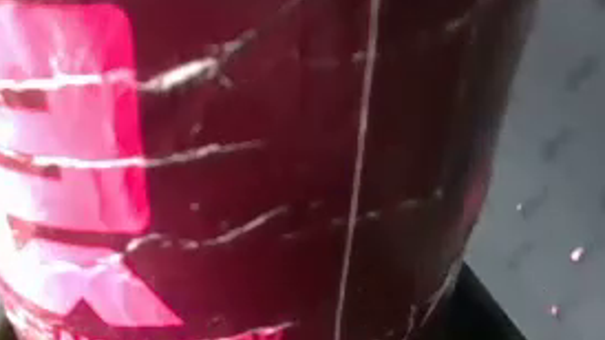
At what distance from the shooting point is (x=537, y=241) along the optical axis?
28.1 cm

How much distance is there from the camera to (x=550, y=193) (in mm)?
268

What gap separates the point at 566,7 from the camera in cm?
24.1

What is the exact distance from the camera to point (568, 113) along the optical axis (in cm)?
25.1

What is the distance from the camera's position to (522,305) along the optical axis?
0.30 m

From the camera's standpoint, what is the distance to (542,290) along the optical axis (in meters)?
0.28
